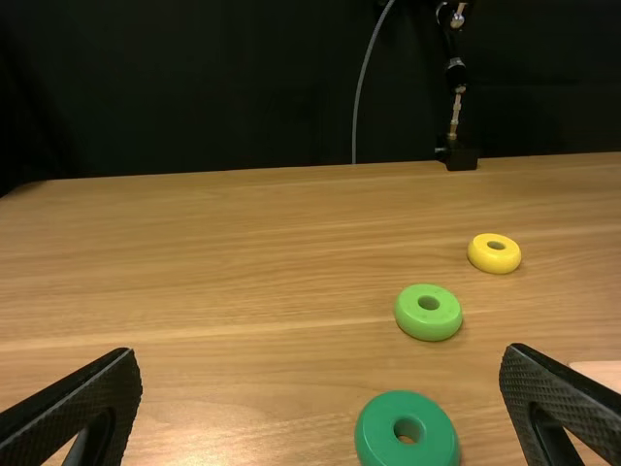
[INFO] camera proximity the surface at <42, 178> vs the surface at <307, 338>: the surface at <307, 338>
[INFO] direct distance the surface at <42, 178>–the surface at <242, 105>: 358 millimeters
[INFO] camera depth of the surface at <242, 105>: 639 millimeters
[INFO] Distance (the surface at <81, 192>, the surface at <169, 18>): 292 millimeters
